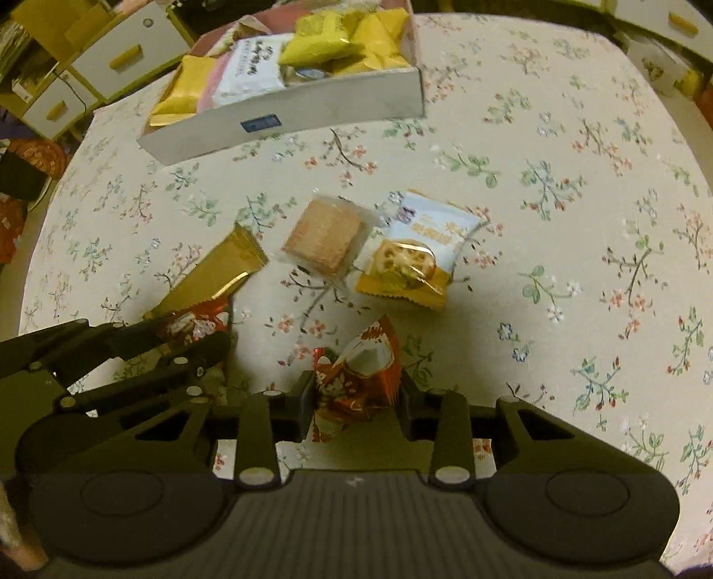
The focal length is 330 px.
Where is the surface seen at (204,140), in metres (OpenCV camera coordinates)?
(-0.129, -0.140, 0.242)

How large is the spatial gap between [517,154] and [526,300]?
4.14 inches

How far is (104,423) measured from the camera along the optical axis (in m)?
0.088

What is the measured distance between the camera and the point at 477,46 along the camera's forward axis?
231 millimetres

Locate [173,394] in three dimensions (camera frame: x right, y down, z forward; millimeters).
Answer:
(-73, 37, 116)

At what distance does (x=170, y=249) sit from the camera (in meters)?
0.235

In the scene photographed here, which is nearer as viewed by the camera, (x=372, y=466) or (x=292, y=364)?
(x=372, y=466)

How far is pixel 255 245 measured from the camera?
0.701 ft

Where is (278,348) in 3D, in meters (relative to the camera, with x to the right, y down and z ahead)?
(-0.044, 0.027, 0.190)

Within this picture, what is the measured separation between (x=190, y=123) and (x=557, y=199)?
281mm

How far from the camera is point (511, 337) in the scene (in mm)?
164

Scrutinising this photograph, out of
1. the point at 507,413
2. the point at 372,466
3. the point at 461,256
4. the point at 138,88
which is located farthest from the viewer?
the point at 138,88

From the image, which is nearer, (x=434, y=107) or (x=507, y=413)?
(x=507, y=413)

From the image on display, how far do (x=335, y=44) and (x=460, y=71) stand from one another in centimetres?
11.7

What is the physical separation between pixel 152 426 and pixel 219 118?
238 millimetres

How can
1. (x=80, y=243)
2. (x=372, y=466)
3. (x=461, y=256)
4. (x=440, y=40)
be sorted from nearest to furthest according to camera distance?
(x=372, y=466) < (x=461, y=256) < (x=440, y=40) < (x=80, y=243)

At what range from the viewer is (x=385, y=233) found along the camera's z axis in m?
0.195

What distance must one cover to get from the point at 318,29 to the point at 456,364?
9.58 inches

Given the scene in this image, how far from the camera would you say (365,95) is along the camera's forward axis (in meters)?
0.200

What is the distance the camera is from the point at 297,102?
0.679ft

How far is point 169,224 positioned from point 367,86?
191 millimetres

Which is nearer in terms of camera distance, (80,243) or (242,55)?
(242,55)

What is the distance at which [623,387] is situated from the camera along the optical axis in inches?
5.47
